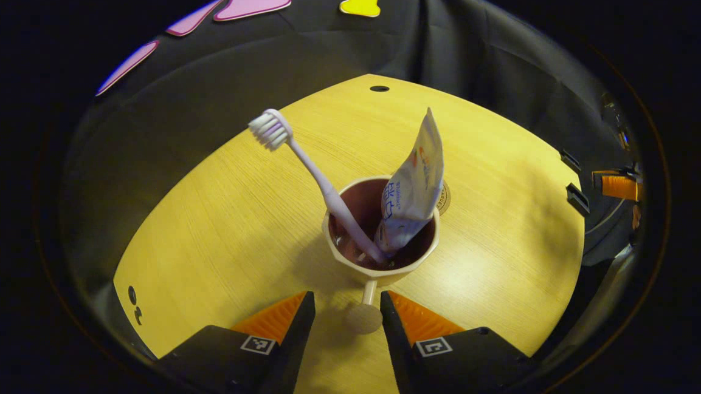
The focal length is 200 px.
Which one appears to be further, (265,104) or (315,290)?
(265,104)

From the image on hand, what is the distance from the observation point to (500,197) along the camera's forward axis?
0.767 ft

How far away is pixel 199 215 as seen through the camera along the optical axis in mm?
247

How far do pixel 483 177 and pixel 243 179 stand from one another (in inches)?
15.17

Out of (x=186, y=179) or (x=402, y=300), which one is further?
(x=186, y=179)

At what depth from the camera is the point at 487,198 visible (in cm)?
23.4

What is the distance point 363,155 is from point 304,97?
28.0 cm

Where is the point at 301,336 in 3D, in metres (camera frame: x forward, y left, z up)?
(0.085, 0.029, -0.094)

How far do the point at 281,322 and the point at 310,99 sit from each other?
0.51m

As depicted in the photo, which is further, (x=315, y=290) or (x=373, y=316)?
(x=315, y=290)

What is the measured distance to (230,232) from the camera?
0.23m

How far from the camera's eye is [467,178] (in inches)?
10.15

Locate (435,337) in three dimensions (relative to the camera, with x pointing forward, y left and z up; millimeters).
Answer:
(67, -44, -80)

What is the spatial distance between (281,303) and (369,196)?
11.9cm

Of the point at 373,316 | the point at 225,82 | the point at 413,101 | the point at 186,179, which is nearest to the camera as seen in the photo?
the point at 373,316

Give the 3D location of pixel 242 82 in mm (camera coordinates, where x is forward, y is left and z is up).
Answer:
(254, 193, 242)

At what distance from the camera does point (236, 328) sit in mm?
69

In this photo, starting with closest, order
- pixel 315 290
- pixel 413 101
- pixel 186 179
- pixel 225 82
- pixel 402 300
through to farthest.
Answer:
pixel 402 300, pixel 315 290, pixel 225 82, pixel 186 179, pixel 413 101

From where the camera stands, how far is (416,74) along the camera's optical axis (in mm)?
650

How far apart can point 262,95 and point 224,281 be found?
1.242 ft

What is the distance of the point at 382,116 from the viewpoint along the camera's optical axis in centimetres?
36.7

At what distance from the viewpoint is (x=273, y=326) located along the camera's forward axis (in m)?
0.08

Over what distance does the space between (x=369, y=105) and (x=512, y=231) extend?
397mm
